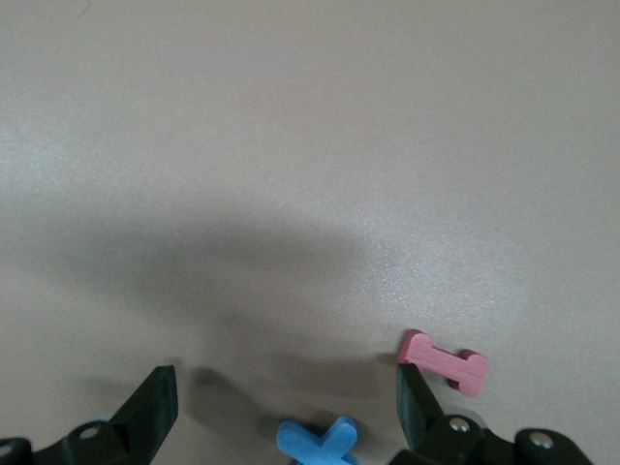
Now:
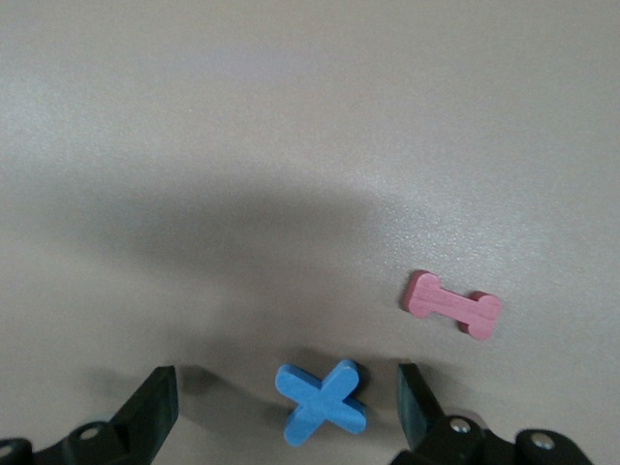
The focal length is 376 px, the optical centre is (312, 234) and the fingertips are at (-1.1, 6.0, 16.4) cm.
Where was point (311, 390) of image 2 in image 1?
[311, 447]
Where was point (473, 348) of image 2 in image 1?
[463, 404]
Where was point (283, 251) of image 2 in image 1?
[278, 293]
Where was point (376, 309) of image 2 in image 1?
[372, 366]
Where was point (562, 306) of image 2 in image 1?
[543, 363]
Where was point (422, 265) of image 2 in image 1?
[415, 325]
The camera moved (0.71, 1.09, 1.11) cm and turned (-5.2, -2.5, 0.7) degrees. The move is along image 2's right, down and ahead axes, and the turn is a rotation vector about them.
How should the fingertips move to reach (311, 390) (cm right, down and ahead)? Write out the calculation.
Same point in image 1: (311, 447)
Lens distortion: small
Corrected for the turn = (311, 447) rotated by (5.2, 2.5, -0.7) degrees = (329, 404)
Disparity in x = 329 - 311 = 18 px
Pixels from centre = 329 - 312 = 17 px
Depth = (focal length * move right - pixels from centre * move ahead) / disparity = (376 * 0.71 - 17 * 1.11) / 18 = (266.96 - 18.87) / 18 = 248.09 / 18 = 13.8 cm
Right of the camera = (x - centre x) * depth / focal length = (311 - 312) * 13.8 / 376 = 0.0 cm
Down from the camera = (y - centre y) * depth / focal length = (390 - 234) * 13.8 / 376 = 5.7 cm
From the fingertips = (right, down, depth) - fingertips = (0.0, 5.7, 13.8) - (-1.1, 6.0, 16.4) = (1.1, -0.3, -2.6) cm
Between the fingers? maybe
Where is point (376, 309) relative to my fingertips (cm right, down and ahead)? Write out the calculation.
Same point in image 1: (372, 366)
Lens distortion: small
Corrected for the turn = (372, 366) rotated by (5.2, 2.5, -0.7) degrees = (388, 329)
Disparity in y = 329 - 309 = 20 px
Pixels from centre = 329 - 234 = 95 px
Depth = (focal length * move down - pixels from centre * move ahead) / disparity = (376 * 1.09 - 95 * 1.11) / 20 = (409.84 - 105.45) / 20 = 304.39 / 20 = 15.2 cm
Right of the camera = (x - centre x) * depth / focal length = (376 - 312) * 15.2 / 376 = 2.6 cm
Down from the camera = (y - centre y) * depth / focal length = (309 - 234) * 15.2 / 376 = 3.0 cm
From the fingertips = (right, down, depth) - fingertips = (2.6, 3.0, 15.2) - (-1.1, 6.0, 16.4) = (3.7, -3.0, -1.2) cm
Between the fingers? no
